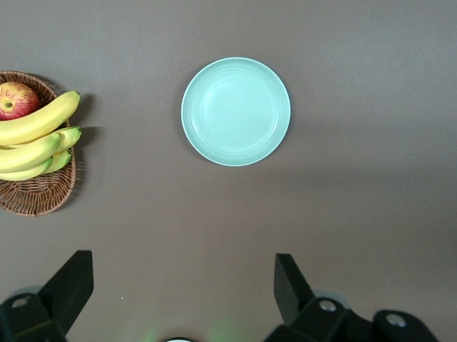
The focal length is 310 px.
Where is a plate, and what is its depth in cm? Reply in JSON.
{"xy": [235, 104], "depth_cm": 58.5}
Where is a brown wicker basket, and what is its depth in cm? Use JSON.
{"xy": [38, 196], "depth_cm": 62.5}
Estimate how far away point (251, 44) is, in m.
0.566
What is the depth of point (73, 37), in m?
0.570
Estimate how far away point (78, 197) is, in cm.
63.6
